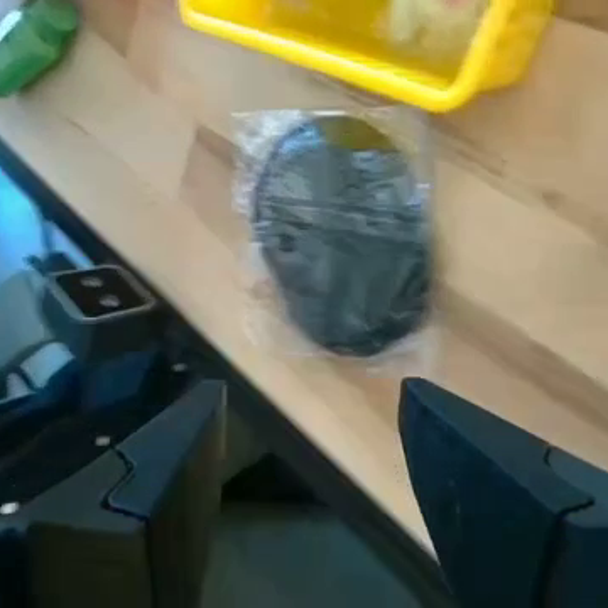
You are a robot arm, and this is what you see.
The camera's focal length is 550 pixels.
In image coordinates, the yellow basket at pixel (328, 32) lies on the following side of the gripper: right.
If the robot picked up the yellow basket at pixel (328, 32), it would carry it to the small green bottle at pixel (24, 48) by moving it to the left in the frame.
toward the yellow basket at pixel (328, 32), the camera-relative depth direction for the small green bottle at pixel (24, 48): closer
